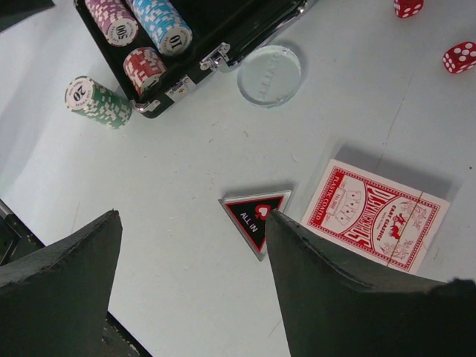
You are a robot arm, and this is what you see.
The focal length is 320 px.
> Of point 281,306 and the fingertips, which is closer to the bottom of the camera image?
point 281,306
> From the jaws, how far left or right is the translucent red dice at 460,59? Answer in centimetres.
right by 21.1
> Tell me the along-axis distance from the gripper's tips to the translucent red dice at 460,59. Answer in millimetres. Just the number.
149
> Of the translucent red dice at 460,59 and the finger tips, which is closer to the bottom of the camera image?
the finger tips
